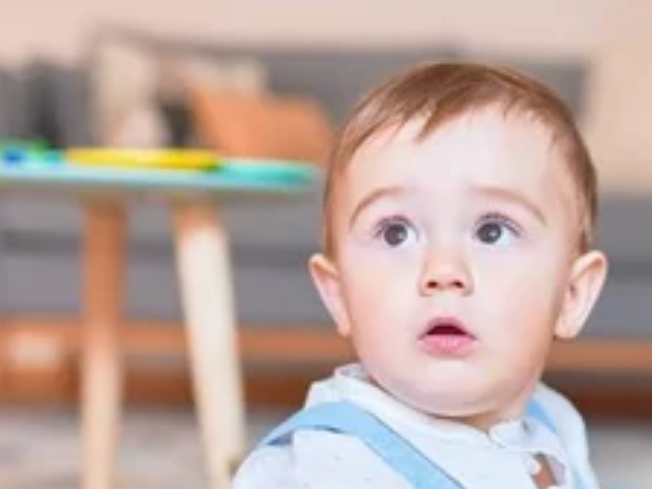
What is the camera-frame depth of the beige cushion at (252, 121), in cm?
366.8
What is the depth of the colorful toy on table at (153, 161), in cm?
162.5
